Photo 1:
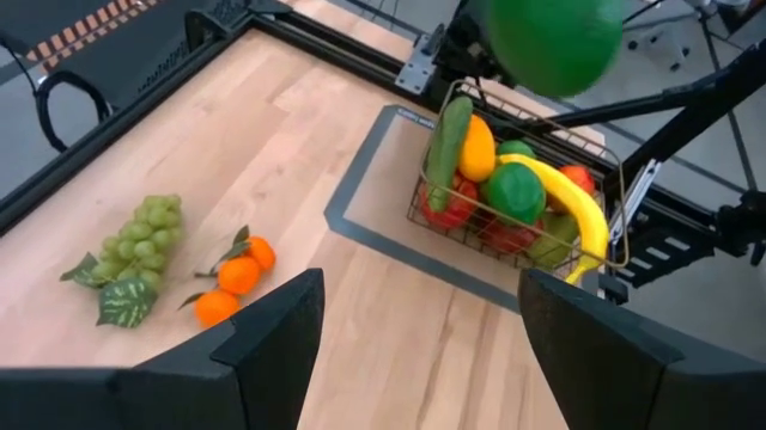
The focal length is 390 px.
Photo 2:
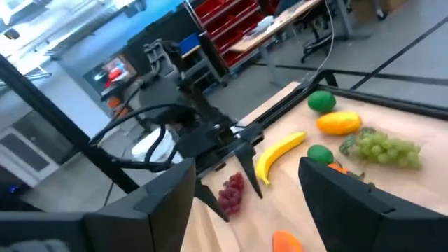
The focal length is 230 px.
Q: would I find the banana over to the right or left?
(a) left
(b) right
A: (b) right
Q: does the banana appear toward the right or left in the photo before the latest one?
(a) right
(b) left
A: (a) right
